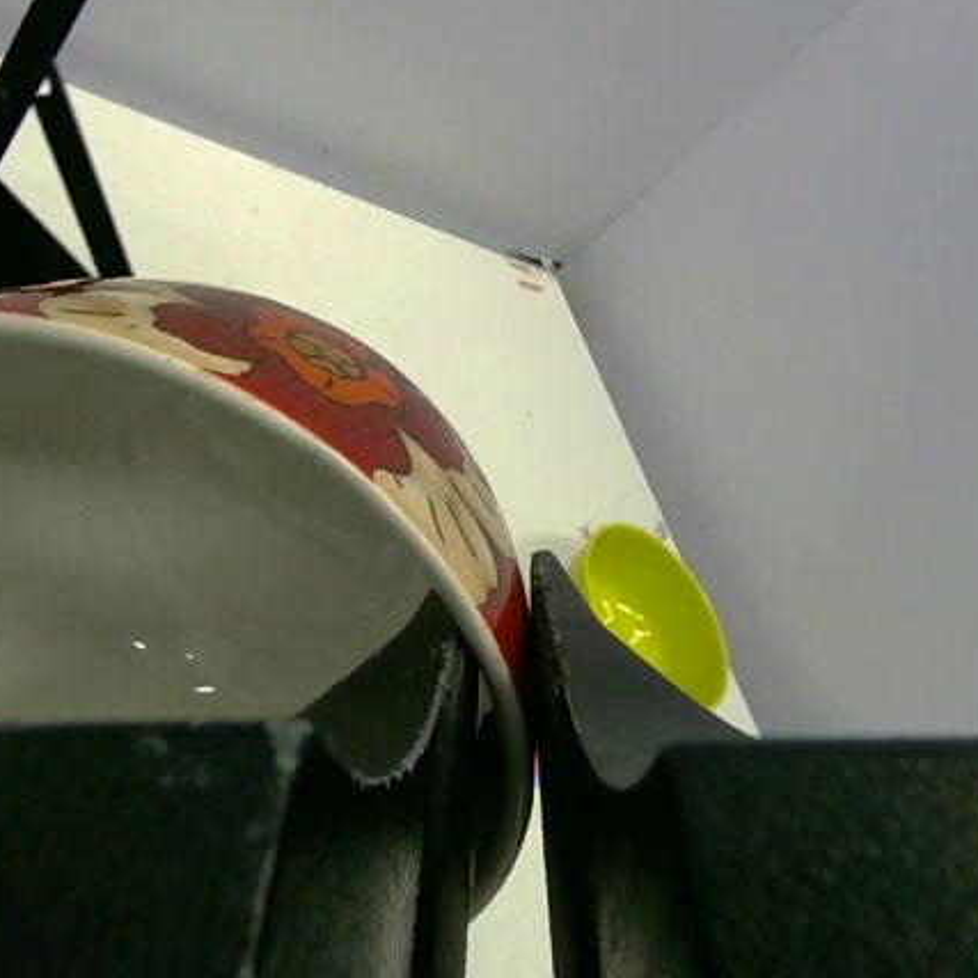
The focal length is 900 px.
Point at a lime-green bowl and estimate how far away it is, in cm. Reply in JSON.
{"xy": [637, 582], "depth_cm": 53.8}
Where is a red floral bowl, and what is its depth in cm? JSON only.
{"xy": [88, 498], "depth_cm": 15.9}
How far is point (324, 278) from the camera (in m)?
0.53
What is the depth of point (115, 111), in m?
0.48
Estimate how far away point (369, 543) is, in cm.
16.3
